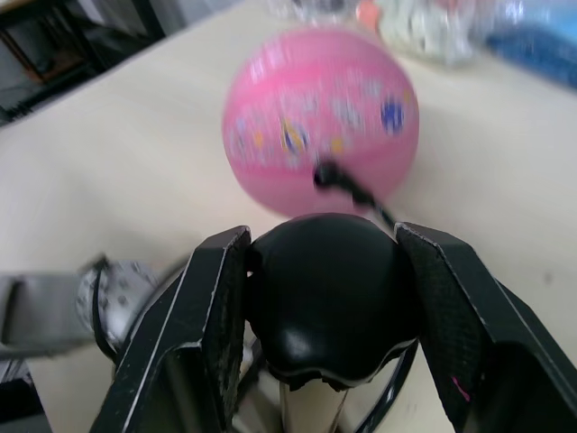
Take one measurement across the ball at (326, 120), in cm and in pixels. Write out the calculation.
Real size ≈ 17.3 cm
Edges: (223, 127), (418, 115)
Apparent size = sqrt((418 - 223)^2 + (127 - 115)^2) = 195 px
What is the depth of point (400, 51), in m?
0.53
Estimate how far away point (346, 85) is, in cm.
26.6
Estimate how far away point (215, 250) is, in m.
0.08
